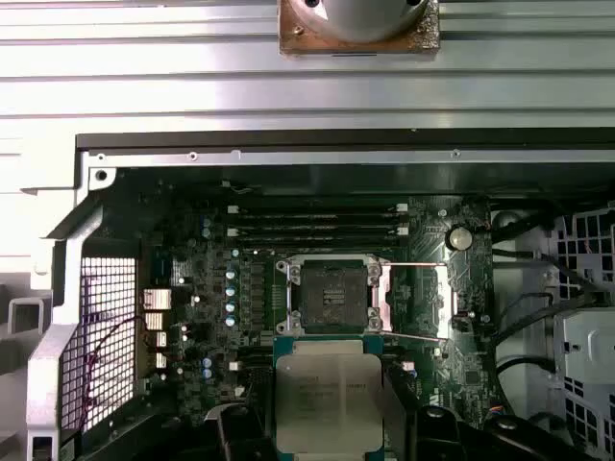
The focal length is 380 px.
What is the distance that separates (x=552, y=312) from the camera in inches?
10.68

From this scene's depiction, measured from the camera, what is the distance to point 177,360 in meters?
0.336

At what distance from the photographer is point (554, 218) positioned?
1.140 ft

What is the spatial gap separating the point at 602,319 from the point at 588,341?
1.8cm

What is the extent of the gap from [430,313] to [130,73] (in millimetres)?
369

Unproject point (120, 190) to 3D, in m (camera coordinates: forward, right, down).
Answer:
(0.235, -0.114, -0.027)

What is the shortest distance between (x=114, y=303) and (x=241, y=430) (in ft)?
0.724

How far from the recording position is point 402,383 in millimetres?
135

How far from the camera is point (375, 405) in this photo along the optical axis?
0.495 ft

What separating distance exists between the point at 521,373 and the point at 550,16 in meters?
0.345

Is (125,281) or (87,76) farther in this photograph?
(87,76)

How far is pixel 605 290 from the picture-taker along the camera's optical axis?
11.39 inches

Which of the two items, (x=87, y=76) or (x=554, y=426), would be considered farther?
(x=87, y=76)

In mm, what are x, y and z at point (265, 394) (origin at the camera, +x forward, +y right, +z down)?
(129, -14, 54)

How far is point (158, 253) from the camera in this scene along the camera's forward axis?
1.123ft

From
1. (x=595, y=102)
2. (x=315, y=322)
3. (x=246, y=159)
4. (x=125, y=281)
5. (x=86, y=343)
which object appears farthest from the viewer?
(x=595, y=102)

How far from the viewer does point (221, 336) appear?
0.341 m

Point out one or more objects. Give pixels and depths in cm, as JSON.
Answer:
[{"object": "cpu cover", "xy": [414, 299], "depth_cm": 34.0}]
